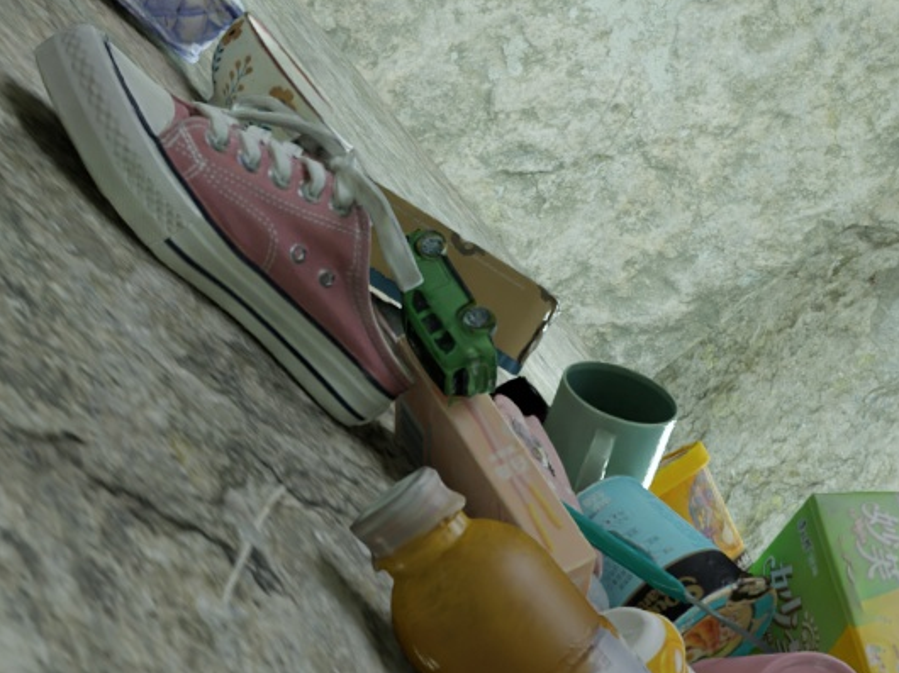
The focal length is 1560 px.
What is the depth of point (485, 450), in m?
0.765
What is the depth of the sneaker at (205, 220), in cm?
69.2
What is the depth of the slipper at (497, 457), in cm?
92.6
